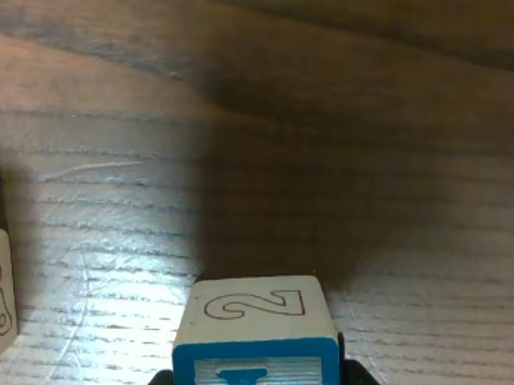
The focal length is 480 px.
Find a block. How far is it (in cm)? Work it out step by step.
Pixel: (255, 356)
Opposite edges: (175, 379), (338, 375)
Apparent span = sqrt((338 - 175)**2 + (379 - 375)**2) = 163 px
Physical span ~ 2.9 cm
Depth = focal length * physical span / apparent span = 480 * 2.9 / 163 = 8.5 cm
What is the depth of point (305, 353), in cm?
8.6
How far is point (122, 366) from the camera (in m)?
0.12
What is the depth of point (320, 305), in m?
0.10
